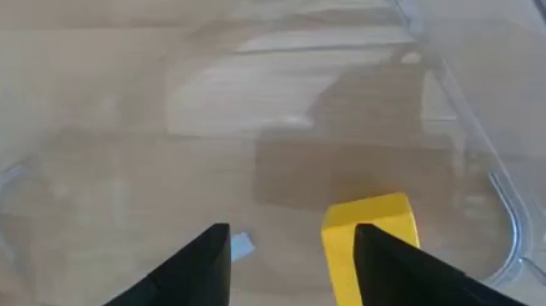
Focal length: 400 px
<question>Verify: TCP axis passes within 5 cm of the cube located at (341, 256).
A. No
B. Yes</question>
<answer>B.</answer>
